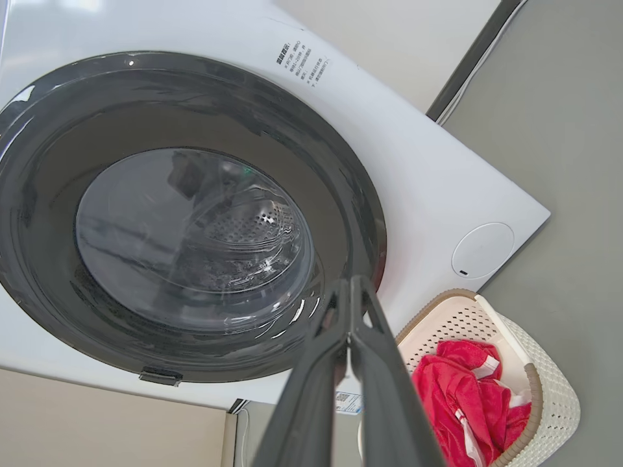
The camera sees the point at (581, 322) at a depth of 413 mm.
In this image, the depth of the point at (92, 206) is roughly 414 mm.
Measured from the camera, the point at (78, 271) is 448 mm away.
